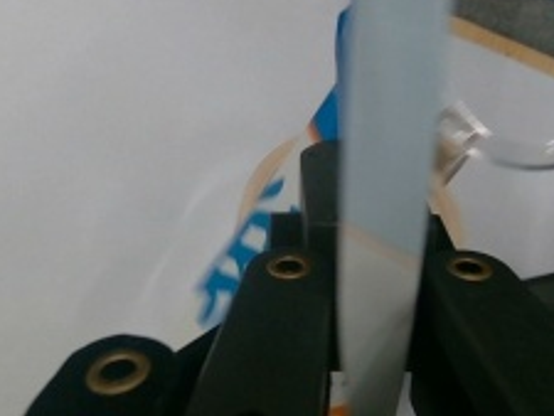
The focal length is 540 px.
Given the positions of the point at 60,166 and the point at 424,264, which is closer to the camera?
the point at 424,264

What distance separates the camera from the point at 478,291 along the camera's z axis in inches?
2.86

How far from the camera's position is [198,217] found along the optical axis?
0.919 ft

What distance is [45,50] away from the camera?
31.3cm

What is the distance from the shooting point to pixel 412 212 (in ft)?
0.244

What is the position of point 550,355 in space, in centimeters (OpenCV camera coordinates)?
(3.2, 1.7, 6.0)

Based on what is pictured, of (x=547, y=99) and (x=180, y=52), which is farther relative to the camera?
(x=547, y=99)

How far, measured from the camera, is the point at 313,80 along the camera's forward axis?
1.087 ft

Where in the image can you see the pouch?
(326,116)

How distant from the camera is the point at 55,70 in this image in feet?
1.011

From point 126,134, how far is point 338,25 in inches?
6.19

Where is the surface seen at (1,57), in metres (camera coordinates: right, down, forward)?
(-0.153, -0.084, 0.307)

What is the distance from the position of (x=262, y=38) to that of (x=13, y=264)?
194mm

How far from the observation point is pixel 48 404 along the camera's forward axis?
5.9 cm

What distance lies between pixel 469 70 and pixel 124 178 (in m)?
0.236

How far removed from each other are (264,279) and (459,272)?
1.14 inches

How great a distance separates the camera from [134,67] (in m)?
0.316

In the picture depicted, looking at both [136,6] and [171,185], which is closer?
[171,185]
